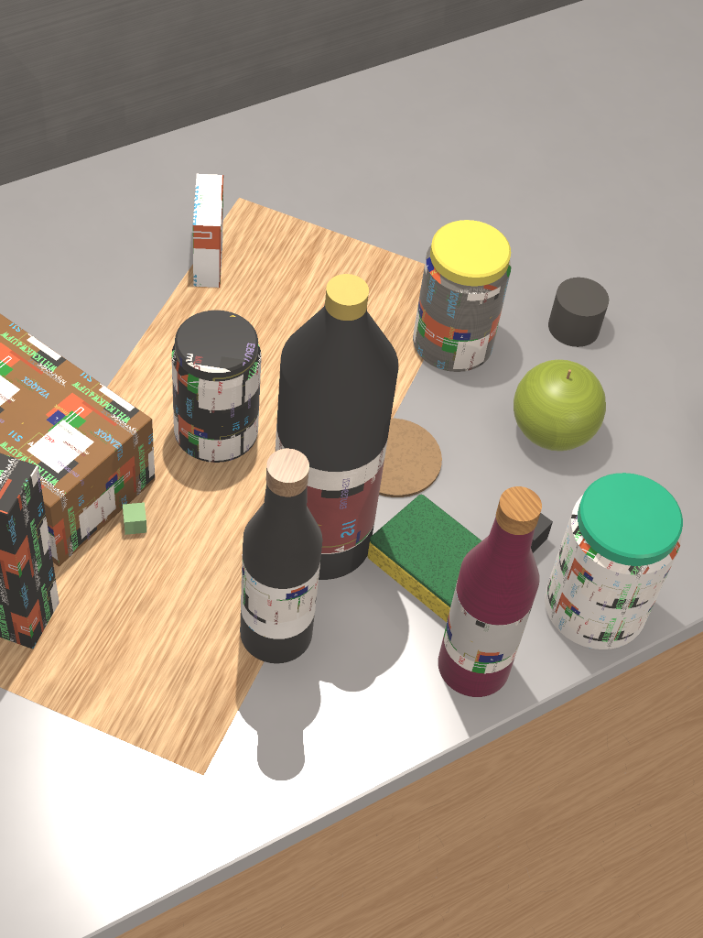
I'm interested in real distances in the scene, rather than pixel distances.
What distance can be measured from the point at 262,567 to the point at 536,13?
0.99 meters

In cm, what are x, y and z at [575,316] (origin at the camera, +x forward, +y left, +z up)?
(141.8, -21.2, 14.5)

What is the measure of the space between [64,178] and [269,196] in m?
0.21

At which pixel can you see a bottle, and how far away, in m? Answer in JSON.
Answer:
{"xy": [339, 418], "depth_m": 1.093}

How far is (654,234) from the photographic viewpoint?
155.2 centimetres

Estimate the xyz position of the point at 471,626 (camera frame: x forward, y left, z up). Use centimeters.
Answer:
(113.5, -9.1, -11.9)

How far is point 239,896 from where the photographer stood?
78.25 inches

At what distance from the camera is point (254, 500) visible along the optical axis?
4.310 feet

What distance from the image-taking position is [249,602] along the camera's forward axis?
1.16 meters

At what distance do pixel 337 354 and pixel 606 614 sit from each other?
1.052 feet

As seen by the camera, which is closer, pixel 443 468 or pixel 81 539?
pixel 81 539

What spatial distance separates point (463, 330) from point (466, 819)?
0.94 metres

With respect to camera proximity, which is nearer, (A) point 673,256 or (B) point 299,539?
(B) point 299,539

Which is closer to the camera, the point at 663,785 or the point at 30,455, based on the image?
the point at 30,455

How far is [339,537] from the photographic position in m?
1.22

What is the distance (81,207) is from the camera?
1.51 metres

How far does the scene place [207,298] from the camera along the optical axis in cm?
145.2

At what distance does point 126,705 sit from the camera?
1187mm
